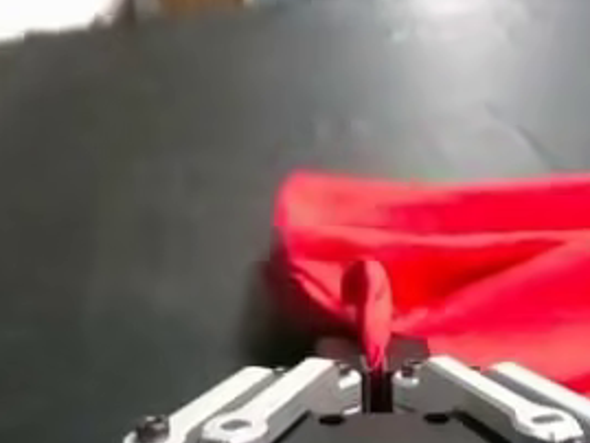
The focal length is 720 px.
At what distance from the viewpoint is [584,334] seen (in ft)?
0.80

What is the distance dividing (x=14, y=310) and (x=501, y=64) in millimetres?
304

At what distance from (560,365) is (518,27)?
0.30 metres

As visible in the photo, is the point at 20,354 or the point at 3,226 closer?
the point at 20,354

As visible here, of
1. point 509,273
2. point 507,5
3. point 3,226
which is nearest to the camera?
point 509,273

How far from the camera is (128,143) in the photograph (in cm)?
40.3

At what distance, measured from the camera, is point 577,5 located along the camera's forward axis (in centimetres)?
49.8

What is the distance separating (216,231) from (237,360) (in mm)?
82

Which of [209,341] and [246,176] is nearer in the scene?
[209,341]

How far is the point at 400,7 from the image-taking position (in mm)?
531

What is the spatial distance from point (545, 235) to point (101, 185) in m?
0.22

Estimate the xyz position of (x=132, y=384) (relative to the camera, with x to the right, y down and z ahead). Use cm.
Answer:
(-5.5, 5.6, 25.5)

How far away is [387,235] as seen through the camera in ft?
0.88

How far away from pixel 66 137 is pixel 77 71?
0.10 metres

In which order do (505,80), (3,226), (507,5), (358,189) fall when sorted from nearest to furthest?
(358,189), (3,226), (505,80), (507,5)

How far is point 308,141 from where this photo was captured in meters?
0.38

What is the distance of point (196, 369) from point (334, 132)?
17.1 cm

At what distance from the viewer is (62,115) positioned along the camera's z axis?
0.44 m

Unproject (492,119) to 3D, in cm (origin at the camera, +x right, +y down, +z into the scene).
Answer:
(10.6, -5.5, 37.9)

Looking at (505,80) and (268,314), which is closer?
(268,314)

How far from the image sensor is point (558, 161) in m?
0.34

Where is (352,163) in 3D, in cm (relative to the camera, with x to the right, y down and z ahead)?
(2.9, -2.9, 35.7)

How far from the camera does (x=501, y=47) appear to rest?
1.485 ft
